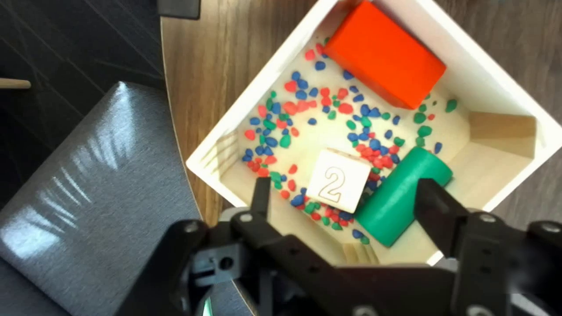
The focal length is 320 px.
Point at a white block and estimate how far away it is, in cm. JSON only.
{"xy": [340, 174], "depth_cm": 19.4}
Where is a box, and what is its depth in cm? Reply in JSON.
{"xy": [498, 134], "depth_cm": 18.9}
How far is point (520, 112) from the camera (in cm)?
17.1
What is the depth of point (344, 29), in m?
0.175
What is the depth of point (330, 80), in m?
0.208
